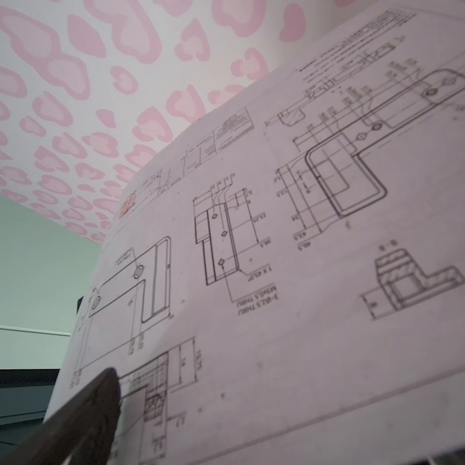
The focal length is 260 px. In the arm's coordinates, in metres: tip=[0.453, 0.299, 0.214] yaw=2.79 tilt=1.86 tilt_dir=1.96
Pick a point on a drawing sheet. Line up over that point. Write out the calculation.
Drawing sheet: pixel (352, 296)
Spot straight below the gripper: (242, 381)
Offset right in the image ≈ -0.012 m, ignoring height (the point only appears right of the landing spot because of the viewpoint)
Offset up in the image ≈ -0.026 m, ignoring height (the point only appears above the landing spot because of the viewpoint)
Image right, in the arm's axes = (cos(yaw), sin(yaw)) = (cos(2.79), sin(2.79)) = (-0.939, 0.344)
Image up, in the arm's axes = (-sin(yaw), cos(yaw)) = (-0.344, -0.939)
Move = offset right * image right + offset up * image up = -0.012 * (-0.939, 0.344) + (-0.026) * (-0.344, -0.939) = (0.020, 0.020) m
Goal = tip + move = (0.453, 0.299) + (0.020, 0.020) = (0.473, 0.319) m
Distance to move = sqrt(0.020^2 + 0.020^2) = 0.028 m
Already lined up (within 0.02 m)? 0.028 >= 0.02, so no
